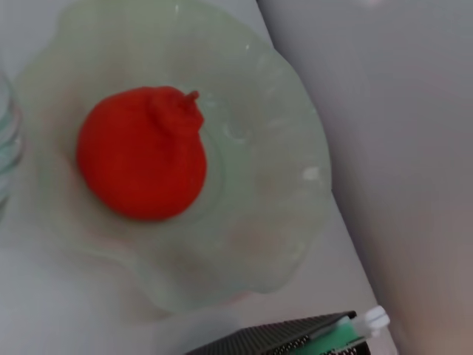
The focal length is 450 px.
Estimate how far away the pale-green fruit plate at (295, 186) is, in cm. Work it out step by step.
Actual size ~ 22.8 cm
Opposite edges: (39, 54), (311, 242)
Size in pixels = sqrt((311 - 39)**2 + (242 - 54)**2) = 331 px
Distance from the camera = focal length * actual size / size in pixels = 450 * 22.8 / 331 = 31.0 cm
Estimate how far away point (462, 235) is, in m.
0.342
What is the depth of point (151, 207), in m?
0.273
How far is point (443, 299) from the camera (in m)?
0.368
